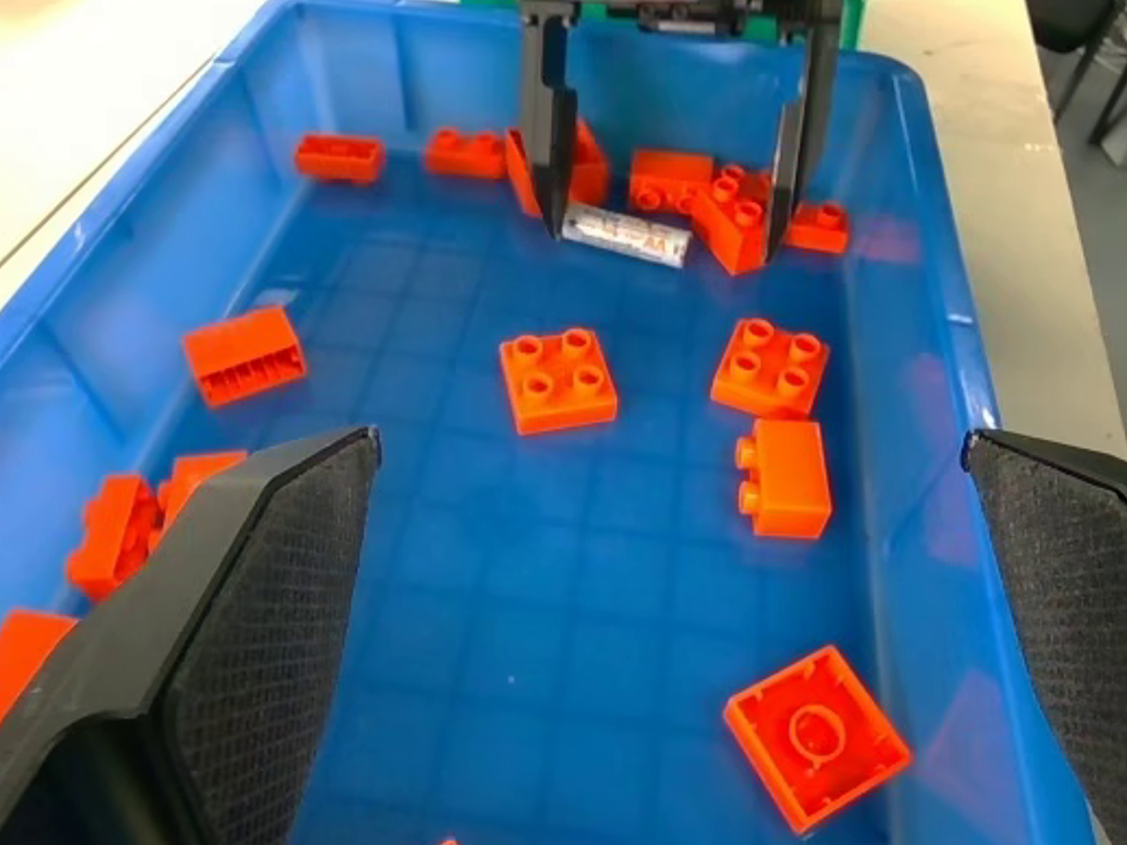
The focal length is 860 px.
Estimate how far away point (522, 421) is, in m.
0.246
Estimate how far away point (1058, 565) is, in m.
0.082
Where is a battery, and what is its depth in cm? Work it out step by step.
Position in the image: (628, 238)
Endpoints: (566, 219), (684, 250)
Apparent size = √((684 − 566)² + (250 − 219)²) = 122 px
Real size ≈ 4.3 cm
Distance = focal length × real size ÷ apparent size = 860 × 4.3 ÷ 122 = 30.3 cm
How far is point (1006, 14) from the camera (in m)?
0.479
